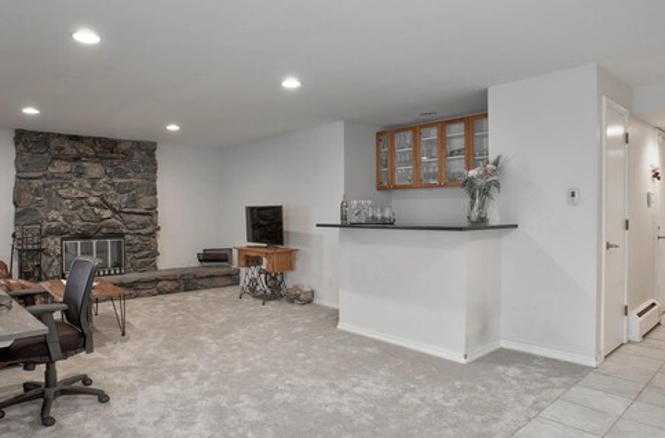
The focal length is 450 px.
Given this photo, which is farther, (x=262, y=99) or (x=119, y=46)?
(x=262, y=99)

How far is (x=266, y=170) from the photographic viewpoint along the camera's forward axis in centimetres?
668

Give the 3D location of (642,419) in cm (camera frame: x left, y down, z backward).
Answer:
(-176, 115, -273)

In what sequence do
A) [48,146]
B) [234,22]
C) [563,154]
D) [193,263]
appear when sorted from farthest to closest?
1. [193,263]
2. [48,146]
3. [563,154]
4. [234,22]

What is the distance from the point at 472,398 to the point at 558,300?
1.33 metres

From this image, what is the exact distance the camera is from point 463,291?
3.67 m

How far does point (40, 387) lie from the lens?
2714 mm

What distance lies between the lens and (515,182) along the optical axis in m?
4.00

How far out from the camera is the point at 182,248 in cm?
725

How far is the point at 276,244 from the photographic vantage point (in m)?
6.07

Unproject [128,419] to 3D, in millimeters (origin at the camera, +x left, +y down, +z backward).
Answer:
(1178, 1156, -2498)

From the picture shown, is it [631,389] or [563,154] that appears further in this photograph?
[563,154]

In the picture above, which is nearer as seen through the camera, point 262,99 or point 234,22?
point 234,22

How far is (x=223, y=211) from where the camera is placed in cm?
761

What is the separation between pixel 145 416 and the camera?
254 cm

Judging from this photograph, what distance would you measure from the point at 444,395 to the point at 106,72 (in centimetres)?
339

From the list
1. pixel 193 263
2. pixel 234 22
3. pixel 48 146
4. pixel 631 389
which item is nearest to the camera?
pixel 234 22

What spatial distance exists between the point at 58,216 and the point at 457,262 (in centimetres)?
528

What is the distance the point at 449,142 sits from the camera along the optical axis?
17.2 ft

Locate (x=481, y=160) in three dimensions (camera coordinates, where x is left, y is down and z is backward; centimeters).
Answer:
(-157, -62, -500)

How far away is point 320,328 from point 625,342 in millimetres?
2746

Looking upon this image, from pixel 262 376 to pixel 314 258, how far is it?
2.83m

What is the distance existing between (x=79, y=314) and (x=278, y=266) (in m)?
3.33
